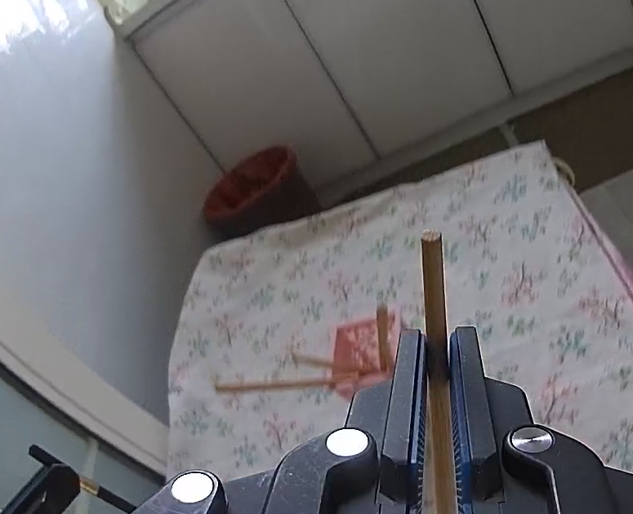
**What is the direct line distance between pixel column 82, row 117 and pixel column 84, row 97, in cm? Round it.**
6

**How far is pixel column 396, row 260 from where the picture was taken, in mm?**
674

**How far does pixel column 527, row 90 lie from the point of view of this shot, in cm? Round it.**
119

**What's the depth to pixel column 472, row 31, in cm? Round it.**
109

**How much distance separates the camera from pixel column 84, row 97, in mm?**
942

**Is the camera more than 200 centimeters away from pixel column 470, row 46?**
No

